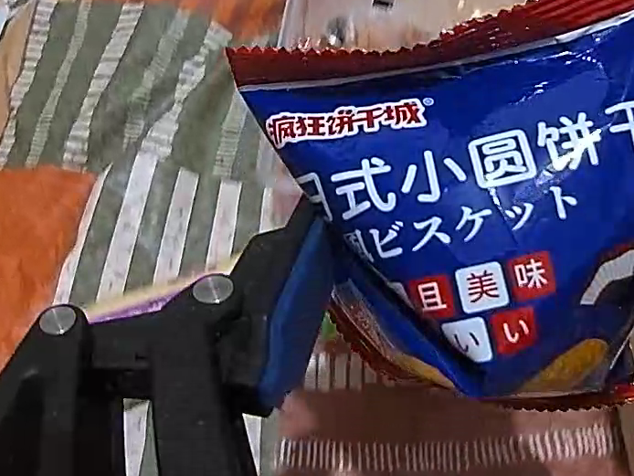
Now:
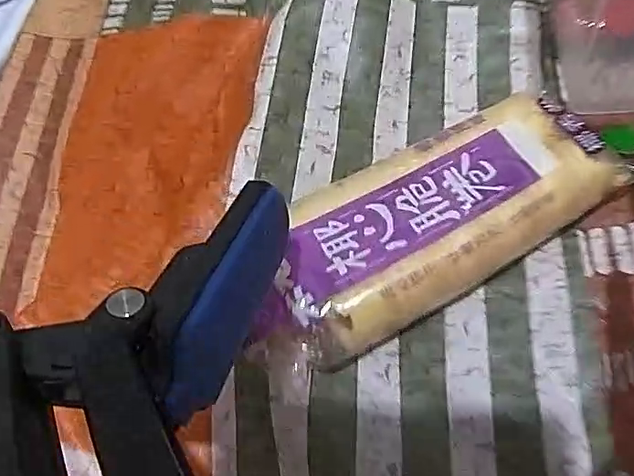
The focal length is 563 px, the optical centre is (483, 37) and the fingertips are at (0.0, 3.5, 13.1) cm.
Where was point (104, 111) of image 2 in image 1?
out of view
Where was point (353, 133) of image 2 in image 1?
[141, 266]
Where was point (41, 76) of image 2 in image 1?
out of view
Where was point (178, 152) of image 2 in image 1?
[34, 262]
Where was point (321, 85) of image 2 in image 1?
[121, 231]
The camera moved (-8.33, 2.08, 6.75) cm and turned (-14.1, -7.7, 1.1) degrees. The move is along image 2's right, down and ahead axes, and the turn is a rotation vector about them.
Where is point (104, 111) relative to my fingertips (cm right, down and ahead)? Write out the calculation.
Match in image 1: out of view, so can't triangulate
Depth ≈ 19.4 cm
Right of the camera ≈ -15.8 cm
Down from the camera ≈ 3.1 cm
From the fingertips = (right, down, depth) − fingertips = (-15.8, 3.1, 19.4) − (0.0, 3.5, 13.1) = (-15.8, -0.4, 6.3) cm
Between the fingers? no
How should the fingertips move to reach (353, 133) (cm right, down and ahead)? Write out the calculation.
Match in image 1: (141, 266)
Lens distortion: too large to triangulate
Depth ≈ 17.9 cm
Right of the camera ≈ -4.2 cm
Down from the camera ≈ 3.2 cm
From the fingertips = (right, down, depth) − fingertips = (-4.2, 3.2, 17.9) − (0.0, 3.5, 13.1) = (-4.2, -0.3, 4.8) cm
Between the fingers? no
